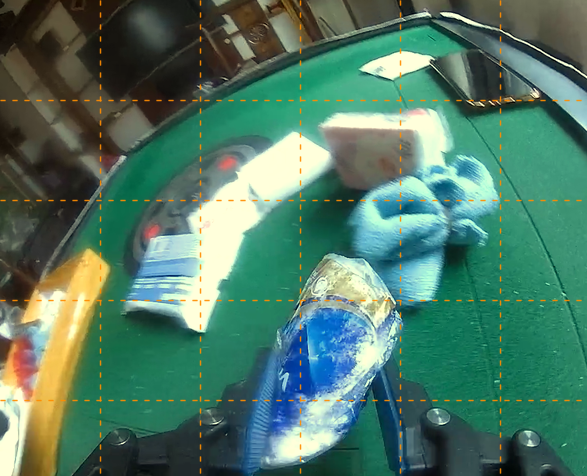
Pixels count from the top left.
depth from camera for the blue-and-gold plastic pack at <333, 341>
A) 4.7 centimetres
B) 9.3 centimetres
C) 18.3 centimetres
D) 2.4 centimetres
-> B) 9.3 centimetres
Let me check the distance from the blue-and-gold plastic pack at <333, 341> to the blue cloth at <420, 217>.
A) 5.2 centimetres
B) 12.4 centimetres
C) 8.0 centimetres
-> C) 8.0 centimetres
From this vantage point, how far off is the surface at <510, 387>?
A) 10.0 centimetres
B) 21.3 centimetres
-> A) 10.0 centimetres
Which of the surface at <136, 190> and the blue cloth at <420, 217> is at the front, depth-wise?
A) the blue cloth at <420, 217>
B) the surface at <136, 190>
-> A) the blue cloth at <420, 217>
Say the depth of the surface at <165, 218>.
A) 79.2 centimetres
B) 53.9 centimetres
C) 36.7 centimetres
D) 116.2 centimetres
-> C) 36.7 centimetres
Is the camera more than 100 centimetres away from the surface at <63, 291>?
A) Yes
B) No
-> B) No
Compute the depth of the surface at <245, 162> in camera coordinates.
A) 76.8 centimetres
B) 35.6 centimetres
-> B) 35.6 centimetres
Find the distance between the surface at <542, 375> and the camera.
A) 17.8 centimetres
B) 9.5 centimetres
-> B) 9.5 centimetres
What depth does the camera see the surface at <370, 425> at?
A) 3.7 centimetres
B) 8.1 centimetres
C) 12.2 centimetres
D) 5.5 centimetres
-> C) 12.2 centimetres
